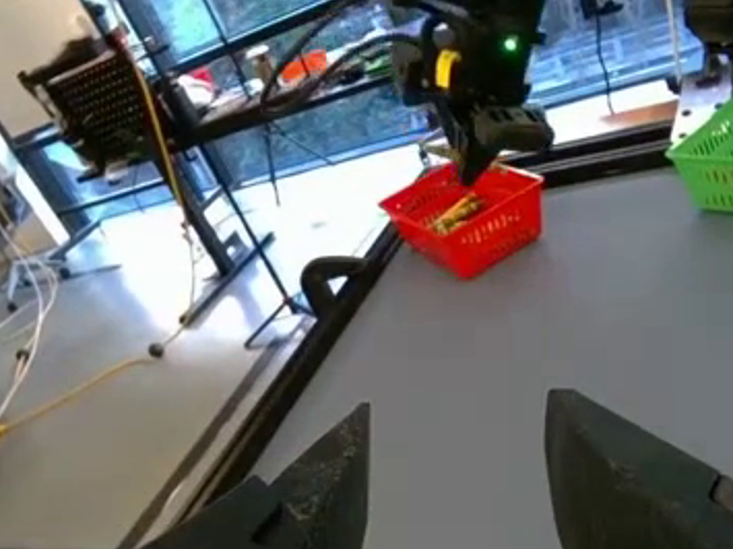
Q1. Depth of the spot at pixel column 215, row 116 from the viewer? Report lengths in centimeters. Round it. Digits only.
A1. 232

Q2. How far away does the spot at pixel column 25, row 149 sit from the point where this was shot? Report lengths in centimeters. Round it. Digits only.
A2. 417

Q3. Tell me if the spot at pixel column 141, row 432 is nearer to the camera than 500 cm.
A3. yes

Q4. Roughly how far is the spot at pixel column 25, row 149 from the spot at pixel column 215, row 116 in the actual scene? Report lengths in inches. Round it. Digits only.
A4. 96

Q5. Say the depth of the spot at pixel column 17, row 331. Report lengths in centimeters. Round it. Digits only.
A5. 380

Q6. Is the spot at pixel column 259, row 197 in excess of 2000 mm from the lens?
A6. yes

